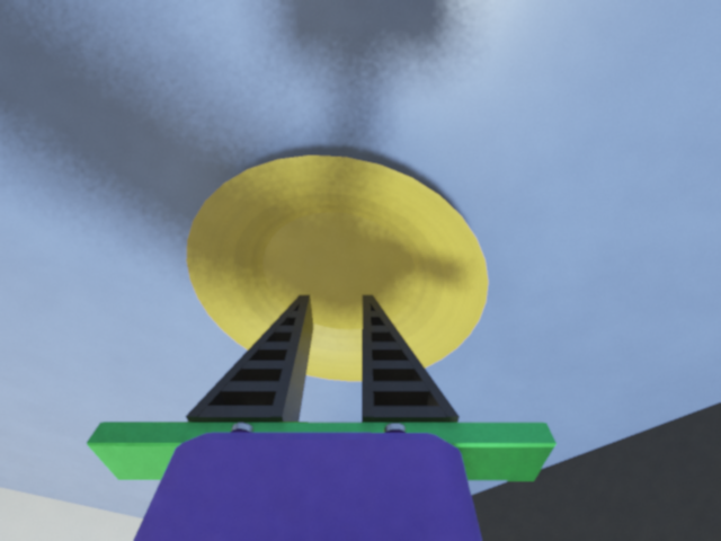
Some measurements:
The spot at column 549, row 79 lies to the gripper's right.
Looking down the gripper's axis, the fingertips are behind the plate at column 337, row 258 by 2.0 inches.
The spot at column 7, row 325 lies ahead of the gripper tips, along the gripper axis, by 3.2 inches.
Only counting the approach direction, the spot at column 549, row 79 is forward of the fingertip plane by 1.6 inches.
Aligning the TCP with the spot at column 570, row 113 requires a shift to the right.
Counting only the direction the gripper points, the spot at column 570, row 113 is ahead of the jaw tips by 1.6 inches.
